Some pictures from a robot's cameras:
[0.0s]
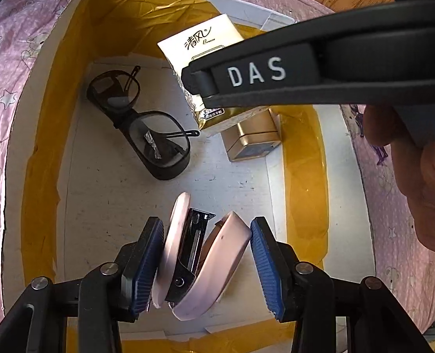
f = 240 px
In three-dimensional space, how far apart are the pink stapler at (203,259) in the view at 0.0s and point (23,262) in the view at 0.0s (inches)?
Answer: approx. 4.2in
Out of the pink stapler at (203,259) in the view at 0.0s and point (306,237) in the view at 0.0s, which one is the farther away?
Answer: point (306,237) in the view at 0.0s
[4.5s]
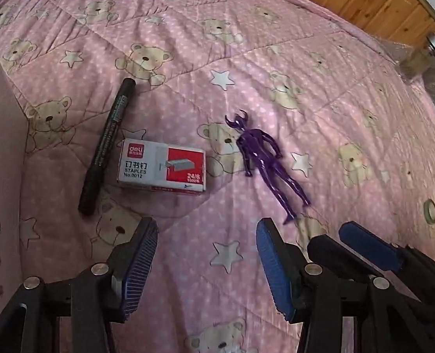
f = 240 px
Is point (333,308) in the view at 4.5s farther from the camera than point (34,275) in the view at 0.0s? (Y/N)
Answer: N
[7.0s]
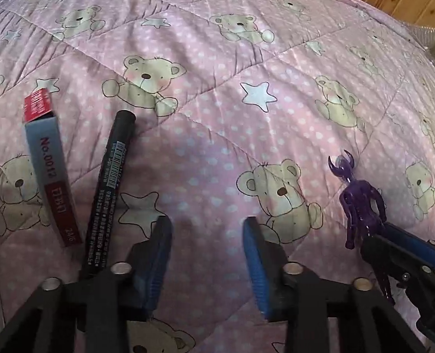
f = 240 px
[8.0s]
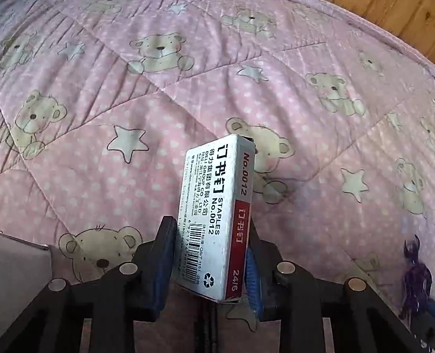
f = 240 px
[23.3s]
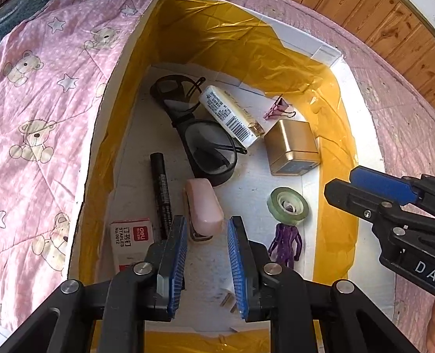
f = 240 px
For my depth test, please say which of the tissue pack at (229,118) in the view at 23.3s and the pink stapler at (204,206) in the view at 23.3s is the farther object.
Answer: the tissue pack
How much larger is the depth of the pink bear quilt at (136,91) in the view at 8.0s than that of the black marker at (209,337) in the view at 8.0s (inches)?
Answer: approx. 2.6in
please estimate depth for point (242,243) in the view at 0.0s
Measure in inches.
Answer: approx. 4.3in
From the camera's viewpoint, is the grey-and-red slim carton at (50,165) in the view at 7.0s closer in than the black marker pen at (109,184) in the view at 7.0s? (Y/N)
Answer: Y
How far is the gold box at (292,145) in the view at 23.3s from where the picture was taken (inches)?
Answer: approx. 10.0in
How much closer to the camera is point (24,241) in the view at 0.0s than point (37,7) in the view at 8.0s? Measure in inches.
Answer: 3.7in
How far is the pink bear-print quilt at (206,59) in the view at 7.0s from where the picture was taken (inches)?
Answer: approx. 7.4in
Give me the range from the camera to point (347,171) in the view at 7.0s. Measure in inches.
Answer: approx. 6.7in
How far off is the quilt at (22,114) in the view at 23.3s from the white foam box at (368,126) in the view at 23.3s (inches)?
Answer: approx. 15.2in
